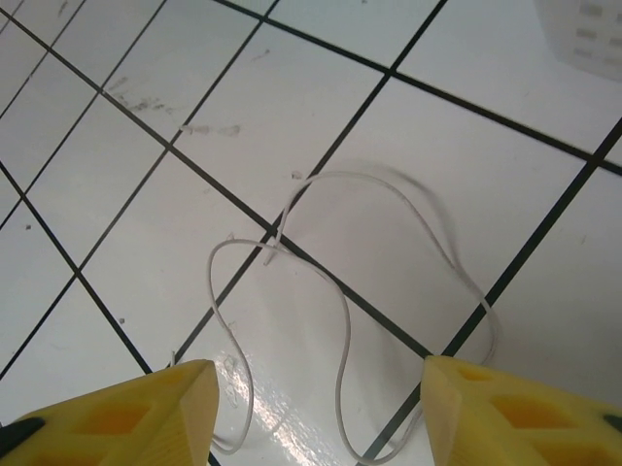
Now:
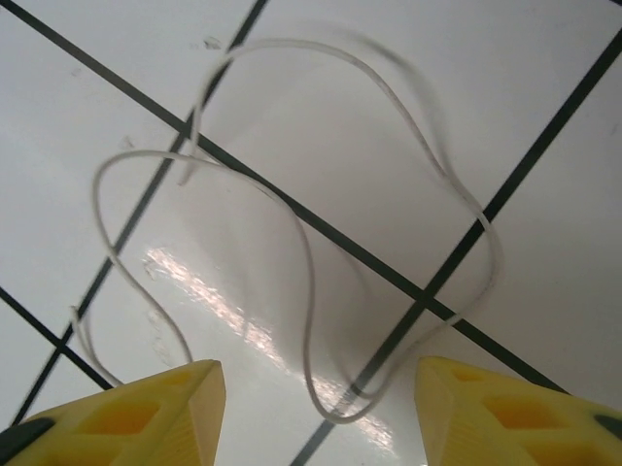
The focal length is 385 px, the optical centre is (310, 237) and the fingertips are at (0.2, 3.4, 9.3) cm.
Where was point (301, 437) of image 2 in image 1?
out of view
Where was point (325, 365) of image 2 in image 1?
[357, 413]
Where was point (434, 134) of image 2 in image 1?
[447, 239]
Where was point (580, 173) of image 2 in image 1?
[559, 271]
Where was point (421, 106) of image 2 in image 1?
[437, 219]
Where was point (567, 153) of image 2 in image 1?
[548, 256]
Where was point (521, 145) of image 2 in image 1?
[512, 248]
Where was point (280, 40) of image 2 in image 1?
[342, 172]
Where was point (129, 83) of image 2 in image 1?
[239, 198]
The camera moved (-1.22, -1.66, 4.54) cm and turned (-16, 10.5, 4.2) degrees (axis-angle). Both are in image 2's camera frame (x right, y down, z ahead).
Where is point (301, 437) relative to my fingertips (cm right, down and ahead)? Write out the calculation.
In image 1: out of view, so can't triangulate
Depth by eye ~ 13.1 cm
Right of the camera = (x - centre x) * depth / focal length = (301 - 310) * 13.1 / 385 = -0.3 cm
Down from the camera = (y - centre y) * depth / focal length = (437 - 237) * 13.1 / 385 = 6.8 cm
From the fingertips = (right, down, depth) - fingertips = (-0.3, 6.8, 13.1) - (0.2, 3.4, 9.3) = (-0.5, 3.4, 3.8) cm
Is that point where the fingertips would close? no
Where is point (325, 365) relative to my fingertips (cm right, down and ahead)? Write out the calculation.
In image 1: (357, 413)
Lens distortion: small
Corrected for the turn = (357, 413) rotated by (16, -10.5, -4.2) degrees = (293, 293)
Parallax in y = 293 - 365 = -72 px
Pixels from centre = 293 - 237 = 56 px
Depth = (focal length * move down - pixels from centre * move ahead) / parallax = (385 * (-1.66) - 56 * 4.54) / (-72) = (-639.1 - 254.24) / (-72) = -893.34 / (-72) = 12.4 cm
Right of the camera = (x - centre x) * depth / focal length = (325 - 310) * 12.4 / 385 = 0.5 cm
Down from the camera = (y - centre y) * depth / focal length = (365 - 237) * 12.4 / 385 = 4.1 cm
From the fingertips = (right, down, depth) - fingertips = (0.5, 4.1, 12.4) - (0.2, 3.4, 9.3) = (0.3, 0.7, 3.1) cm
Is that point where the fingertips would close? no
